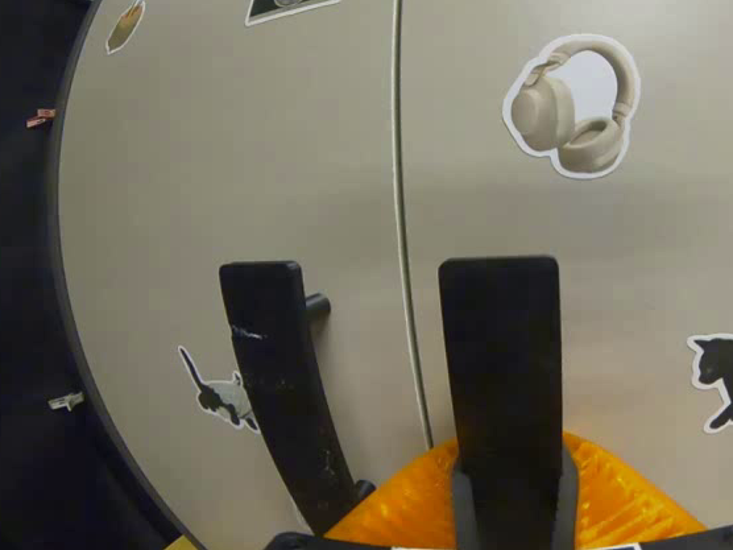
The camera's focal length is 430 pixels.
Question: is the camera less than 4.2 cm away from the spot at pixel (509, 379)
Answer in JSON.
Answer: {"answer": false}

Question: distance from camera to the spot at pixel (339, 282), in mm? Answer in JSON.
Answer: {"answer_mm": 154}

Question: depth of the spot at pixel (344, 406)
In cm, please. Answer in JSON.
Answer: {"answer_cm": 16.4}

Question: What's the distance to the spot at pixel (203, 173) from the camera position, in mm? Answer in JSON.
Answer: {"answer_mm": 172}

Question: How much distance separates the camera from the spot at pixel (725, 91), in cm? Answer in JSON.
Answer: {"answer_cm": 8.7}

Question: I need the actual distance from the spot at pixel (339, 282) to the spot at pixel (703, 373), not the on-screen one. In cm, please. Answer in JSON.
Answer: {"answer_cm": 13.6}

